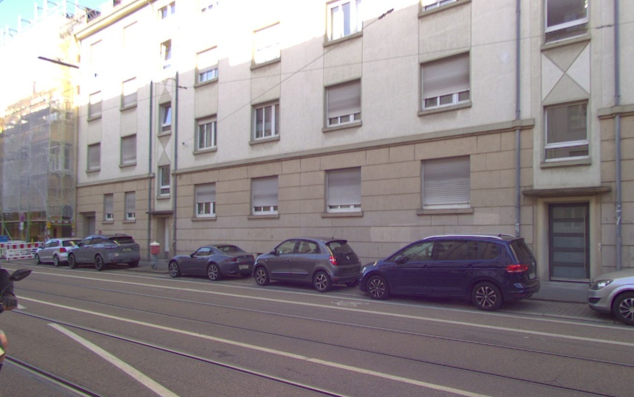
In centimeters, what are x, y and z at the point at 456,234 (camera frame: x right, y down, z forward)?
(364, 91, 1209)

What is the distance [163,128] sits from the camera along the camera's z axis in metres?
26.3

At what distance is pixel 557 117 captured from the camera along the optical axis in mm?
15714

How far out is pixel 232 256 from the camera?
16.5 m

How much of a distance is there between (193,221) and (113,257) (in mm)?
3990

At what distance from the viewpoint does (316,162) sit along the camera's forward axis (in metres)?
18.5

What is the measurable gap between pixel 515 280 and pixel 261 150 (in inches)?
518

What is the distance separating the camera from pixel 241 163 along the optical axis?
21163 millimetres

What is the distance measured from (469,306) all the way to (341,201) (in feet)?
26.1

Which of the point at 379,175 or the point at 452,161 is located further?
the point at 379,175

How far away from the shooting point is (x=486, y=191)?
46.8ft

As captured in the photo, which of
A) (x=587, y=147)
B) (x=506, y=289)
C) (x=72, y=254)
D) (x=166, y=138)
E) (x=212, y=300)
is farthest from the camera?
(x=166, y=138)

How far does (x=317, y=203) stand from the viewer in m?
18.4

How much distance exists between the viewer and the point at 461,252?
1131 cm

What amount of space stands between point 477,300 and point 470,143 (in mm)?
5955

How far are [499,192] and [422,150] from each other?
2930 mm

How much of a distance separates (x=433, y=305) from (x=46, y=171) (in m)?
28.0

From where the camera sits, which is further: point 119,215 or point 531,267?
point 119,215

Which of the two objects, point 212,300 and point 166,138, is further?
point 166,138

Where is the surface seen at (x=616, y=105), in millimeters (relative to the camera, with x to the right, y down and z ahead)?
(7723, -2332, 12098)

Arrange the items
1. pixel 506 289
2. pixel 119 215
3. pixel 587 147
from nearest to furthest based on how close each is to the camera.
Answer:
pixel 506 289 → pixel 587 147 → pixel 119 215

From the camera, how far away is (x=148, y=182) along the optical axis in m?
26.1

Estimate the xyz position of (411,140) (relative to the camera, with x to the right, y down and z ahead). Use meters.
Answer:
(3.19, -1.89, 15.90)
